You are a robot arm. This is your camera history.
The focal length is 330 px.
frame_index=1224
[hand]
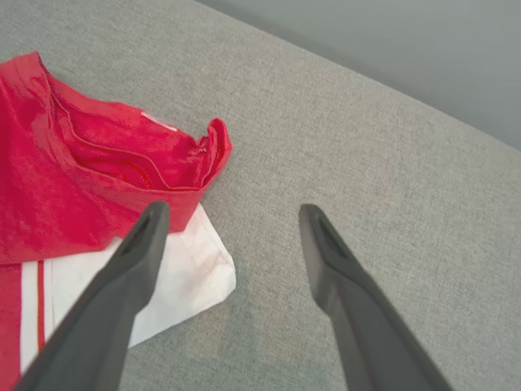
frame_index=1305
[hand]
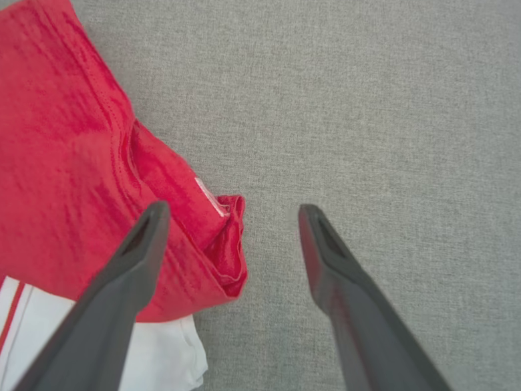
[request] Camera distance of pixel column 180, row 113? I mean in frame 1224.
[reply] 23.4 cm
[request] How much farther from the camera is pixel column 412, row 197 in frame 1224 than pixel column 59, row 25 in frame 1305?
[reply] 9.4 cm
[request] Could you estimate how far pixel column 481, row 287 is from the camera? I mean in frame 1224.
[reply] 25.6 cm
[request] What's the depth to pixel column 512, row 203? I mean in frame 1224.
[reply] 28.7 cm
